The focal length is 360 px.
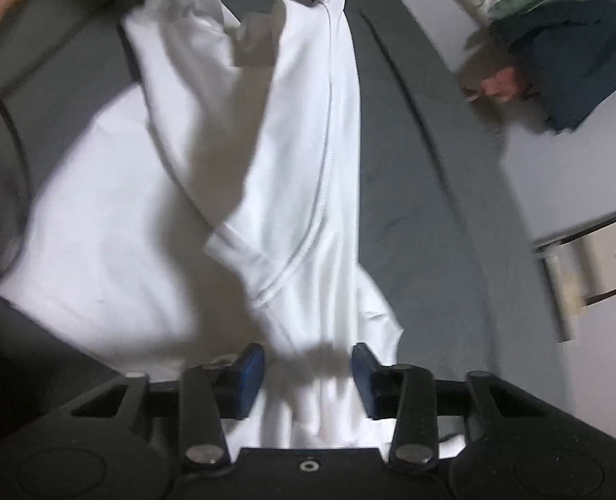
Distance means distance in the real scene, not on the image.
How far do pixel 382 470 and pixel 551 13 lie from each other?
174.1cm

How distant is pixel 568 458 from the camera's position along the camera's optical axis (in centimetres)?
4.5

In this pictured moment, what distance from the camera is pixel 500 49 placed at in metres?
1.404

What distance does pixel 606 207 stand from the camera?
136.7 cm

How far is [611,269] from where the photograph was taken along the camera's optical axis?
1.347 m

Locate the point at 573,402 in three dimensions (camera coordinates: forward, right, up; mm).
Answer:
(1551, 1596, -891)

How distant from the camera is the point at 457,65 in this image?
1.615m

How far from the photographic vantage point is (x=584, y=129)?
1368mm

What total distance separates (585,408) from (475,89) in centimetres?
195.2

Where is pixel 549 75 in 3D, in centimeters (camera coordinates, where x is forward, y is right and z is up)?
(113.5, 102.9, 77.0)

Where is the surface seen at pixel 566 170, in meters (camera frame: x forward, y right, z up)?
(1.490, 1.364, 0.442)

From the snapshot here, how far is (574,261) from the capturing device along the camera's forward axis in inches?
56.14

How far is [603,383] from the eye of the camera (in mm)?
1422

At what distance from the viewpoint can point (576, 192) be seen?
147.2 centimetres

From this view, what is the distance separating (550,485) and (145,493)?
0.224 feet

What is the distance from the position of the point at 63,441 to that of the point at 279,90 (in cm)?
14.8

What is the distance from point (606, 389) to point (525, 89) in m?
1.720

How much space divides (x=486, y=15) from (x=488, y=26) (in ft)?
0.340
